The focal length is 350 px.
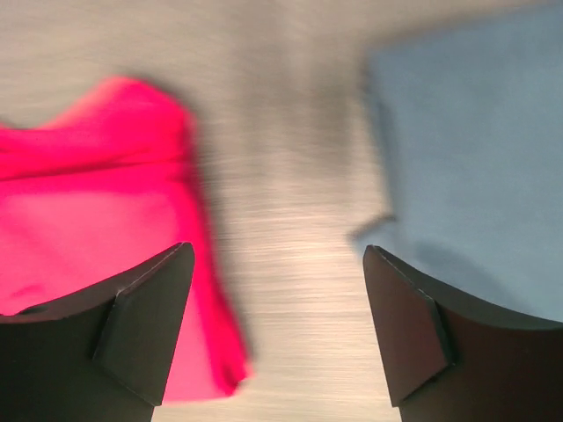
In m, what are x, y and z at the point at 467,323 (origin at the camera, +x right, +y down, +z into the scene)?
(0.036, 0.022, 0.066)

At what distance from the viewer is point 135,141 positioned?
0.229 m

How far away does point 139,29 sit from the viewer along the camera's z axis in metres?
0.216

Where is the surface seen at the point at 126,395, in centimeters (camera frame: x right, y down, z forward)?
(-4.0, 4.7, 8.7)

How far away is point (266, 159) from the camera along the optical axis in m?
0.229

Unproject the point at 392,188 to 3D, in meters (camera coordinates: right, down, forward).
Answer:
(0.070, -0.014, 0.218)

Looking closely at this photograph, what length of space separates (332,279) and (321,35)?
6.28 inches

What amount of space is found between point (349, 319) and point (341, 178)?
0.109 metres

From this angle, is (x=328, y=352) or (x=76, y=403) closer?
(x=76, y=403)

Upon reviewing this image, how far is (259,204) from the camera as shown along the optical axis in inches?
9.47

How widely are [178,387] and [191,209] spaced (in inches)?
5.86

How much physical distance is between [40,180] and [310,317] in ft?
0.705

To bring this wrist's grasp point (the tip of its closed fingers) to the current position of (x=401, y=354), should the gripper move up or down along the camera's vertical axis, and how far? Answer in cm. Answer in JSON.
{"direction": "down", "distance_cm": 2.4}

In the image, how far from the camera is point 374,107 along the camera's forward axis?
204mm

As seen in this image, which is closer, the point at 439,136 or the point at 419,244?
the point at 439,136

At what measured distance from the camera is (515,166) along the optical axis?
200 mm

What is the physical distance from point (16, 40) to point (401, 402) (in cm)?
31.1

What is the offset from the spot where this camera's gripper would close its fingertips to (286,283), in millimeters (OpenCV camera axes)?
(5, 37, 109)

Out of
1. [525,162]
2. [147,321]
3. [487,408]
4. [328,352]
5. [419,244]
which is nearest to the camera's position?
[487,408]

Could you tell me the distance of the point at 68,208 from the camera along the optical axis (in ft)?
0.749

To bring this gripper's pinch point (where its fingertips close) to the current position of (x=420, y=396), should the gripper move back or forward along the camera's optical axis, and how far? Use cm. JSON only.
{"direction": "back", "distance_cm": 6.2}

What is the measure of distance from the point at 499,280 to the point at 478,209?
52 mm

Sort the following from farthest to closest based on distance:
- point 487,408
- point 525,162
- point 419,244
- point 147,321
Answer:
1. point 419,244
2. point 525,162
3. point 147,321
4. point 487,408

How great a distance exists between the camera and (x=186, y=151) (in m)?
0.227

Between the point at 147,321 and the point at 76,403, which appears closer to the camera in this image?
the point at 76,403

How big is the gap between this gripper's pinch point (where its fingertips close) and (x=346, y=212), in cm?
9.4

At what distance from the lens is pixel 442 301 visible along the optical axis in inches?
3.27
